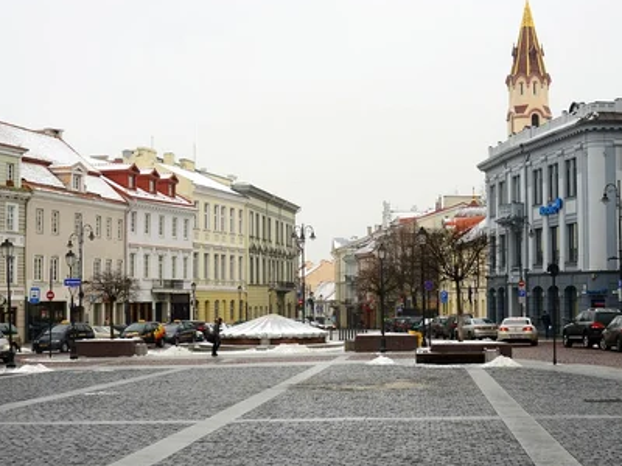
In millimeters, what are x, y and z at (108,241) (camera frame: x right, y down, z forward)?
(-13530, 570, 75612)

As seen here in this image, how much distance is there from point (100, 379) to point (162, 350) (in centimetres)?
2314

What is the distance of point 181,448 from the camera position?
1342 cm

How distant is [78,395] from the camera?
74.0ft

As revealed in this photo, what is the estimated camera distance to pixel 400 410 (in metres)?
18.0

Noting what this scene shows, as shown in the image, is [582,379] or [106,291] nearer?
[582,379]

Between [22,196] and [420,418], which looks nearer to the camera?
[420,418]

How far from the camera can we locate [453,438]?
46.1 ft

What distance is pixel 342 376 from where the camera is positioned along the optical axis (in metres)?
27.2

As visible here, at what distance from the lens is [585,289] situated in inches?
2682

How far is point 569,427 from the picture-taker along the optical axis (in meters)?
15.2

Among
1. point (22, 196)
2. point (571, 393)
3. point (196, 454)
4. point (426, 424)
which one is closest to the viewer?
point (196, 454)

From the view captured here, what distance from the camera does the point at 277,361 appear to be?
37635 mm

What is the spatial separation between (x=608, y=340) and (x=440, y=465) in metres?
34.0

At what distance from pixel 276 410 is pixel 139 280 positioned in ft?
202

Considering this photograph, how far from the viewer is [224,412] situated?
18.0 metres

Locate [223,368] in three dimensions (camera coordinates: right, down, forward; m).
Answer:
(-2.50, 3.87, 32.22)

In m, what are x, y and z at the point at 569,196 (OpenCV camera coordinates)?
(16.42, -2.32, 71.42)

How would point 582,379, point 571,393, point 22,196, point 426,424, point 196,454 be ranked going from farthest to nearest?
point 22,196 > point 582,379 > point 571,393 > point 426,424 > point 196,454

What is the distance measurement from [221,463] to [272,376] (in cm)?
1590

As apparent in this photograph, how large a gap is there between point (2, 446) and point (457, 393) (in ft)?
33.0

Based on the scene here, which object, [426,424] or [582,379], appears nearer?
[426,424]

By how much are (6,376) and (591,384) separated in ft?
51.1
